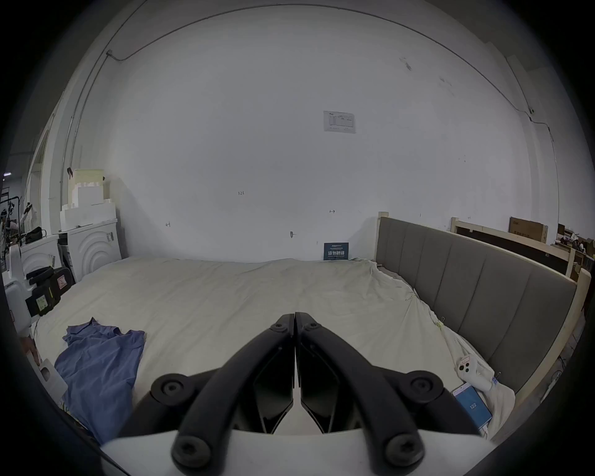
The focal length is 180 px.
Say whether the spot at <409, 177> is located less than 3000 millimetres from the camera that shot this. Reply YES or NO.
YES
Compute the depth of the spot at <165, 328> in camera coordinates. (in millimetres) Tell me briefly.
The distance between the lens and the spot at <165, 328> is 435 millimetres.
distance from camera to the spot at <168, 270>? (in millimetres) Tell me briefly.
From the lens, the spot at <168, 270> is about 903 millimetres away.
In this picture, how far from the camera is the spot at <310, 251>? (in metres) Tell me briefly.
The camera is separated from the spot at <310, 251> by 1.210 metres.
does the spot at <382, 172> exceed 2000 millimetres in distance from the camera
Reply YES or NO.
NO
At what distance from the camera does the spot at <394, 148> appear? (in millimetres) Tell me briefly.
The estimated depth of the spot at <394, 148> from the camera is 1065 millimetres.
